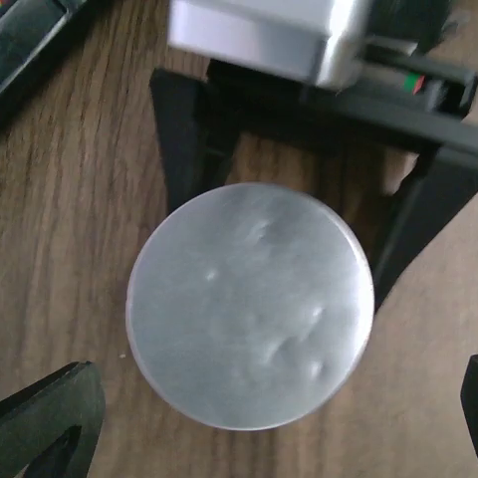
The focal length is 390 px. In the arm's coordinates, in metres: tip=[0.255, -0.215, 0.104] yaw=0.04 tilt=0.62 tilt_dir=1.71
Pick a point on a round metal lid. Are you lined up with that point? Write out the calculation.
Round metal lid: at (251, 299)
Where the gripper would land if lowered straight down: (289, 368)
Gap right in the picture: about -0.012 m
Gap up in the picture: about 0.022 m
Picture right, in the arm's axes = (cos(yaw), sin(yaw)) = (cos(0.04), sin(0.04)) = (0.999, 0.040)
Picture up, in the arm's axes = (-sin(yaw), cos(yaw)) = (-0.040, 0.999)
Move = gap right * picture right + gap up * picture up = -0.012 * (0.999, 0.040) + 0.022 * (-0.040, 0.999) = (-0.013, 0.021) m
Target = tip + move = (0.255, -0.215) + (-0.013, 0.021) = (0.242, -0.194) m
Length of the move = sqrt((-0.013)^2 + 0.021^2) = 0.025 m
Lined up (within 0.02 m)? 0.025 >= 0.02, so no
